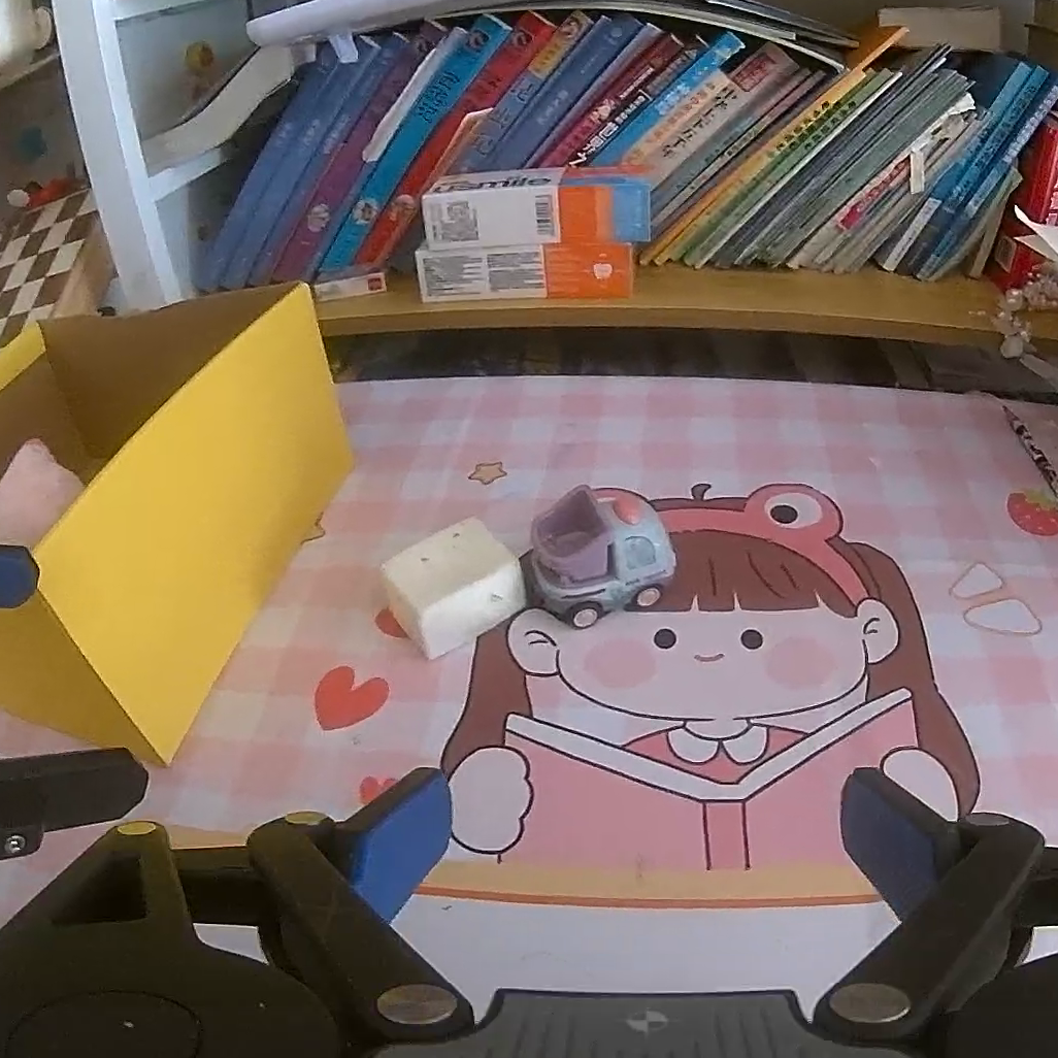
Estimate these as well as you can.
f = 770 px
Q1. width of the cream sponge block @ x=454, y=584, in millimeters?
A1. About 57 mm.

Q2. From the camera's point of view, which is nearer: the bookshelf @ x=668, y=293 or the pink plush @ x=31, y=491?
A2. The pink plush sits closer.

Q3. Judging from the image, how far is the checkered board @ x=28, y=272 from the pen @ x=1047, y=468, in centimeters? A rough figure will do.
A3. They're about 75 cm apart.

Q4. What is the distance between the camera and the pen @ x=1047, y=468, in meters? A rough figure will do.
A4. That's 0.41 m.

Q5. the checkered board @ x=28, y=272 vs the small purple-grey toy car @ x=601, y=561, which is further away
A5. The checkered board, I'd say.

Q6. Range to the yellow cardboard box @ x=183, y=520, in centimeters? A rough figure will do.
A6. 28 cm or so.

